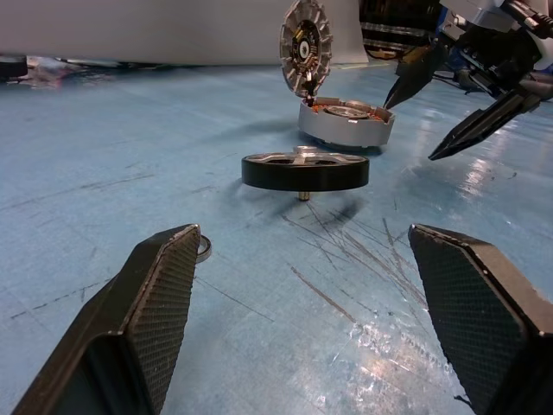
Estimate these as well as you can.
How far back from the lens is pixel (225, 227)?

19.0 cm.

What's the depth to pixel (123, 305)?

6.3 cm.

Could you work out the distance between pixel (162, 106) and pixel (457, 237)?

36.5 cm.

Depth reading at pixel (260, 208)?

21.2 cm.

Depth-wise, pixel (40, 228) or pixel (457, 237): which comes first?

Pixel (457, 237).

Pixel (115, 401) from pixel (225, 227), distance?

13.2 cm.

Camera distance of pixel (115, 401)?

6.1 cm.

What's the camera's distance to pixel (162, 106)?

38.1 cm.

